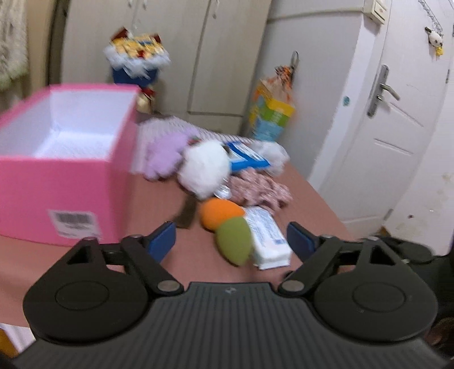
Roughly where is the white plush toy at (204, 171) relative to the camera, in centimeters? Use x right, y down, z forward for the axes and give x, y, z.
(-3.3, -0.5, 28.0)
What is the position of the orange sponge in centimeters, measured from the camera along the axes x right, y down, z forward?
(-1.5, 4.2, 24.5)
